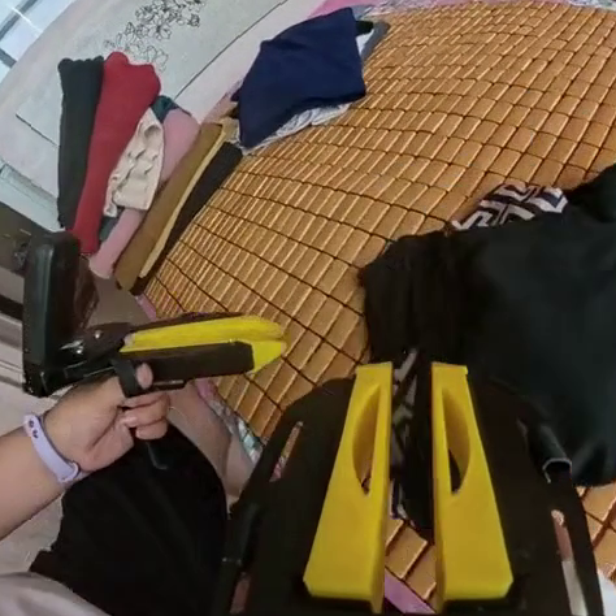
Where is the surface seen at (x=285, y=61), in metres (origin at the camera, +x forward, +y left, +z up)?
(0.559, 0.061, 0.414)

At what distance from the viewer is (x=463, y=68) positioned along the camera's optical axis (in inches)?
16.76

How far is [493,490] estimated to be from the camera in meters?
0.06

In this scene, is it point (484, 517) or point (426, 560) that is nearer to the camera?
point (484, 517)

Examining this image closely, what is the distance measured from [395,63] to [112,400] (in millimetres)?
609

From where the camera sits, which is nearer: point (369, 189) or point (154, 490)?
point (154, 490)

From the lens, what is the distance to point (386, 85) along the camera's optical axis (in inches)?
19.77

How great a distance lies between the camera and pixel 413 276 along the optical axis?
281mm

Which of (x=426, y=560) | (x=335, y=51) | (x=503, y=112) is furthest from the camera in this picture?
(x=335, y=51)

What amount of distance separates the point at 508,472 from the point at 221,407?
39.3 cm

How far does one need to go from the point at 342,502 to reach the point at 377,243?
30.9cm

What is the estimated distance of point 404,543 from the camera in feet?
0.71

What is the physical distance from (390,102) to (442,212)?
0.25 meters

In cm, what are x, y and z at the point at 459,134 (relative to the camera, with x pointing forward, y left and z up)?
(36.5, -15.7, 20.1)

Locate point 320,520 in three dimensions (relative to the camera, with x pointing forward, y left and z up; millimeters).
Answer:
(65, -1, -42)

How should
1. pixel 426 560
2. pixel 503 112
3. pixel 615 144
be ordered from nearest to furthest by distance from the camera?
pixel 426 560
pixel 615 144
pixel 503 112

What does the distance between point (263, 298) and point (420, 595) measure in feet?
1.10

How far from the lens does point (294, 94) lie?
1.700ft

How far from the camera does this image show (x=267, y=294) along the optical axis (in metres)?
0.42

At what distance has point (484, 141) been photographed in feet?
1.12

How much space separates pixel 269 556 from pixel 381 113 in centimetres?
52.7

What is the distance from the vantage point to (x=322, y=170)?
47.2 cm

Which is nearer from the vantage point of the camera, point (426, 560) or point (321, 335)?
point (426, 560)
